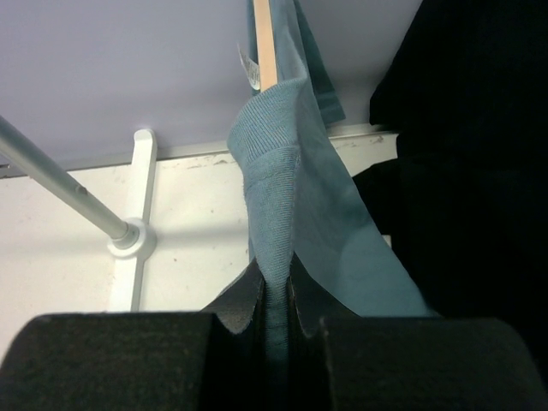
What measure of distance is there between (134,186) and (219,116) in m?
0.159

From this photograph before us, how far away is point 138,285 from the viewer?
1.366 ft

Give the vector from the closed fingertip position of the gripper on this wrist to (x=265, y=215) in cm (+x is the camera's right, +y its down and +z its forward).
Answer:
(-0.4, -1.6, -3.4)

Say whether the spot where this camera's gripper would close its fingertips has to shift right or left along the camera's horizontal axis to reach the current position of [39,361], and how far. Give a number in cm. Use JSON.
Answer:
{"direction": "left", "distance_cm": 2.1}

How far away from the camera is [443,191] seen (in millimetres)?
343

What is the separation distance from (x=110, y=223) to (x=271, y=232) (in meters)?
0.329

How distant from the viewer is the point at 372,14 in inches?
14.44

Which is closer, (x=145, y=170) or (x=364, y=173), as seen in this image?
(x=364, y=173)

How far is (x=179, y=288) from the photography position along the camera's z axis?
41.9cm

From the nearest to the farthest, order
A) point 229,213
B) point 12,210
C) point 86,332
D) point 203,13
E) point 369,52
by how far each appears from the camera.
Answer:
1. point 86,332
2. point 203,13
3. point 369,52
4. point 229,213
5. point 12,210

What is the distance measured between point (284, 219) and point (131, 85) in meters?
0.419

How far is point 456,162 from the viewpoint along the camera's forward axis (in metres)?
0.337

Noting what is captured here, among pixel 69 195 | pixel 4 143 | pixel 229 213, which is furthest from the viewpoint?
pixel 229 213

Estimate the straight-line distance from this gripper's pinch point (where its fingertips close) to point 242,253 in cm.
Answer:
28.5

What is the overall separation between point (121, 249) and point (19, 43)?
268 millimetres

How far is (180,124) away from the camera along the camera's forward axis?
1.651 feet

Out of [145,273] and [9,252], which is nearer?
[145,273]

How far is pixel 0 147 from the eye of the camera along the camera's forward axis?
0.247 m

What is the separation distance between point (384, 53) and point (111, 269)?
17.57 inches

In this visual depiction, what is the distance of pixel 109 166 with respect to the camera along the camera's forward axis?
540 mm

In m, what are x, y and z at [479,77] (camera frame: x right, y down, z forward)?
(0.187, -0.126, 0.315)

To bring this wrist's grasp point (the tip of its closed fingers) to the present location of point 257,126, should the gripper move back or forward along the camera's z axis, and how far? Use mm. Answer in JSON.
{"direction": "back", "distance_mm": 28}

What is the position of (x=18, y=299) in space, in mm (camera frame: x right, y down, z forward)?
(-354, 119, 449)

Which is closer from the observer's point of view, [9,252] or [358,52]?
[358,52]

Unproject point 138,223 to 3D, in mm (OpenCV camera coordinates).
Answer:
(-189, 17, 446)

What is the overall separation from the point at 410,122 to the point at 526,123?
18.8cm

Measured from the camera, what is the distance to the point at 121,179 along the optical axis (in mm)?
521
